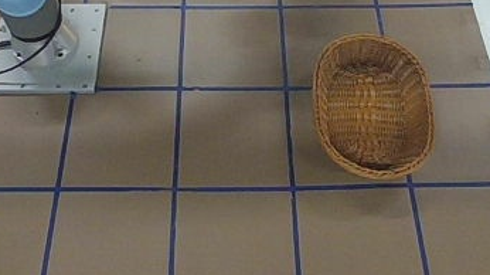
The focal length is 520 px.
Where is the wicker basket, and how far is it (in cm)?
(374, 101), 114.1 cm
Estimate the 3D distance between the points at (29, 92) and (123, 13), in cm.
30.2
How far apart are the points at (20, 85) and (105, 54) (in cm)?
20.2
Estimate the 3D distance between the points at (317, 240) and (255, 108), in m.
0.32
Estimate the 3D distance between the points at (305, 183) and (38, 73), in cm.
64.3
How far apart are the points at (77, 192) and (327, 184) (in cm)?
51.1
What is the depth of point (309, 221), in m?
1.03
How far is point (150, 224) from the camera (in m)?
1.03
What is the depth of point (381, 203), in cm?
104.8
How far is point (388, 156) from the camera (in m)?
1.08
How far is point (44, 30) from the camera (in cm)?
110.5
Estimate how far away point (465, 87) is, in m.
1.18
